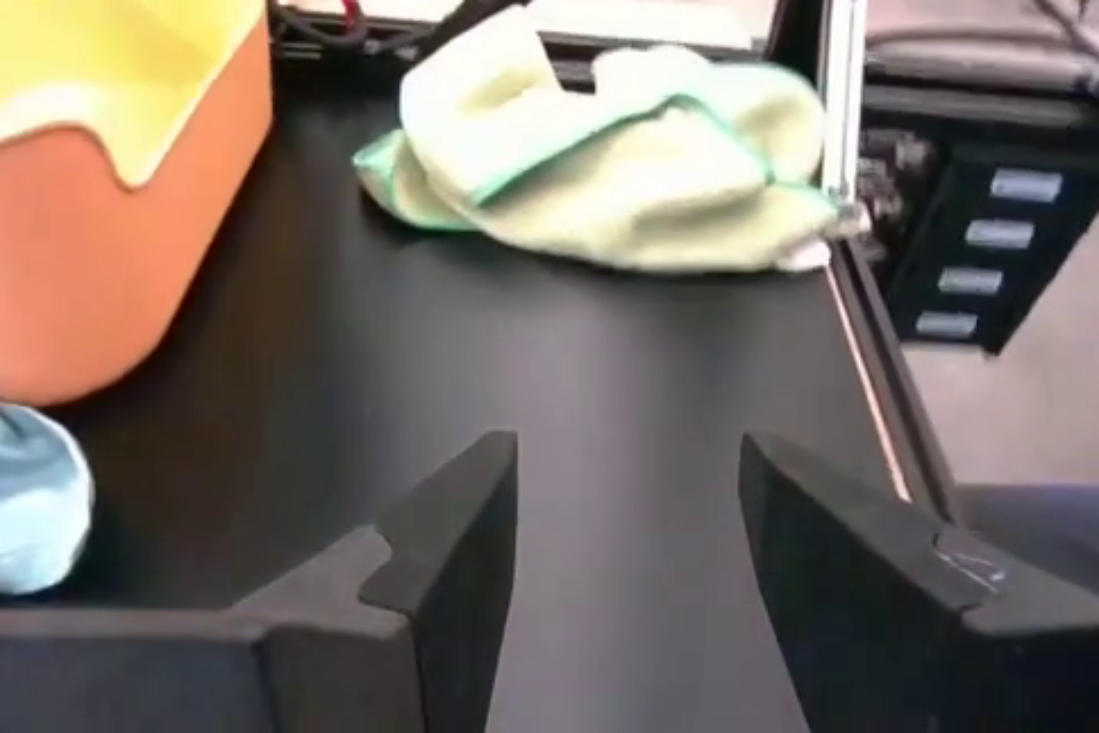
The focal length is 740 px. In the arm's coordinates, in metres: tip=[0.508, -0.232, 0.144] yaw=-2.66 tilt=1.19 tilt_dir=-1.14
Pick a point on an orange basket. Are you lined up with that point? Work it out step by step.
Orange basket: pixel (48, 166)
Spot straight below the gripper: below the image
Error right in the image ≈ -0.159 m
Error up in the image ≈ 0.125 m
Image right, in the arm's axes = (cos(yaw), sin(yaw)) = (cos(-2.66), sin(-2.66)) = (-0.886, -0.463)
Image up, in the arm's axes = (-sin(yaw), cos(yaw)) = (0.463, -0.886)
Move = error right × image right + error up × image up = -0.159 × (-0.886, -0.463) + 0.125 × (0.463, -0.886) = (0.199, -0.037) m
Target = tip + move = (0.508, -0.232) + (0.199, -0.037) = (0.707, -0.269) m
Distance to move = √(0.199² + (-0.037)²) = 0.202 m
Lined up (within 0.02 m)? 0.202 ≥ 0.02, so no
